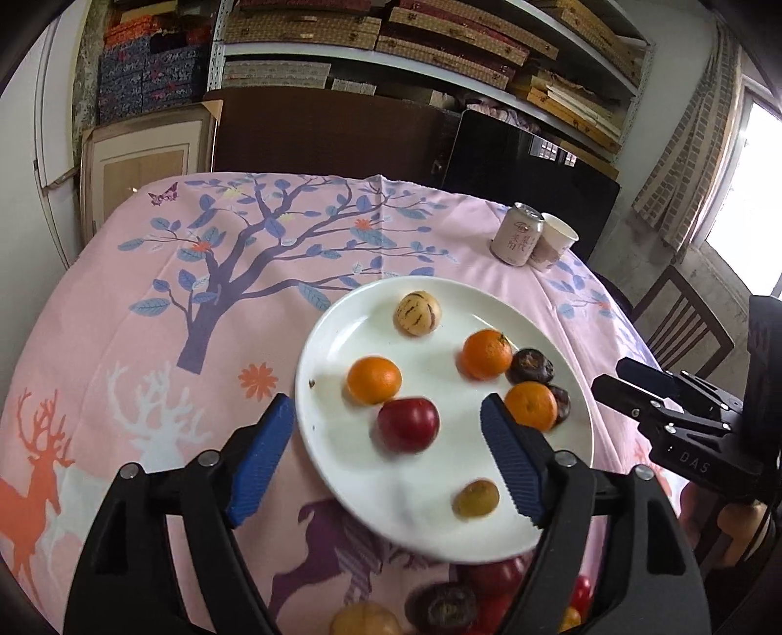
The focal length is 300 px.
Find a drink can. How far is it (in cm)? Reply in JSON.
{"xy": [519, 230], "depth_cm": 40.8}
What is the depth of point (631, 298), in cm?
120.8
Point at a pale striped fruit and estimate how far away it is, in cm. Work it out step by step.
Pixel: (419, 314)
Edge pixels: (406, 332), (431, 295)
Span in the image = √((431 - 406)² + (332 - 295)²) = 45 px
Physical span ≈ 4.0 cm
Distance = focal length × physical span / span in the image = 300 × 4.0 / 45 = 26.7 cm
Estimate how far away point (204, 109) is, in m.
0.694
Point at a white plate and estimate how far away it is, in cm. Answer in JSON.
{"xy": [403, 497], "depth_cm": 17.4}
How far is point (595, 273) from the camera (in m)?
1.338
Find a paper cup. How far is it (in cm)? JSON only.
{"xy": [557, 237], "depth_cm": 40.9}
